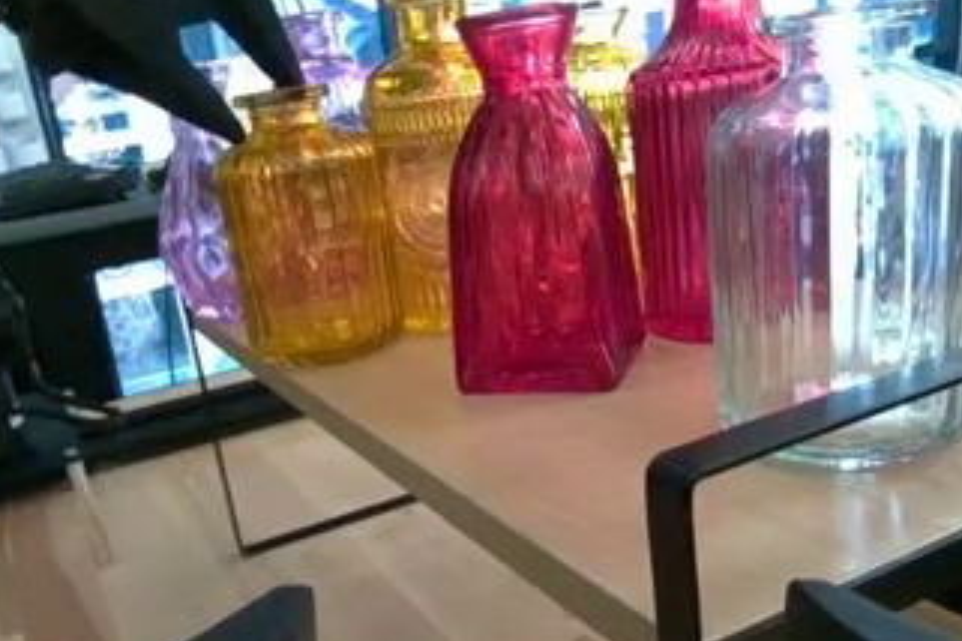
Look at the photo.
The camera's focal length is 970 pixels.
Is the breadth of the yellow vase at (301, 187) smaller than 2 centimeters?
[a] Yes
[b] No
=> b
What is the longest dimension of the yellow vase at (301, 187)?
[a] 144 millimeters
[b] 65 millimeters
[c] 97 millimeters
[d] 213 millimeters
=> c
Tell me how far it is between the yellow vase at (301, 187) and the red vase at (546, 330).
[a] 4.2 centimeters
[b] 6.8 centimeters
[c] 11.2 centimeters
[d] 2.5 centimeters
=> c
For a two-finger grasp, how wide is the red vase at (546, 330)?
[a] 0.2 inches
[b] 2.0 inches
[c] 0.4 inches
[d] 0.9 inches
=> b
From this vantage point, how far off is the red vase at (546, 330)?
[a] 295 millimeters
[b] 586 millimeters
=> a
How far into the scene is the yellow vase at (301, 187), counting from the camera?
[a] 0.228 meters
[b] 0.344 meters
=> b
